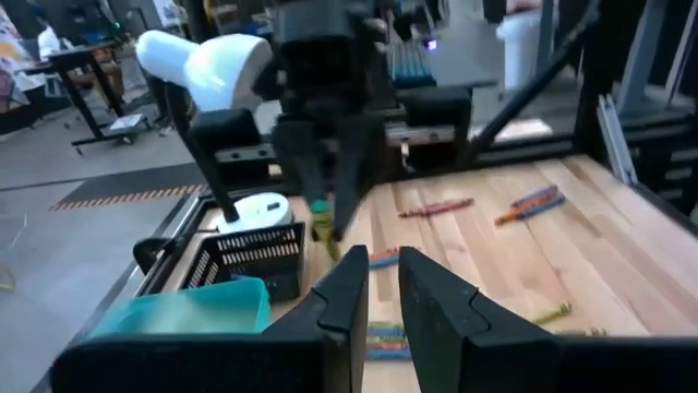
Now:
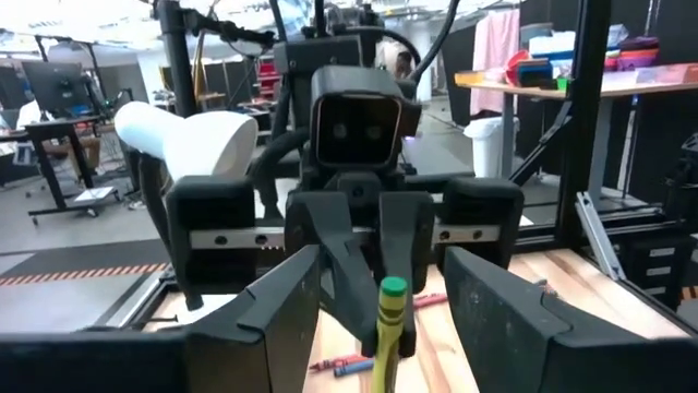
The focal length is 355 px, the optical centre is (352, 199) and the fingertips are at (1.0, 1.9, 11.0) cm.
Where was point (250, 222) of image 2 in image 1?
[255, 138]
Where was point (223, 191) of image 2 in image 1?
[228, 125]
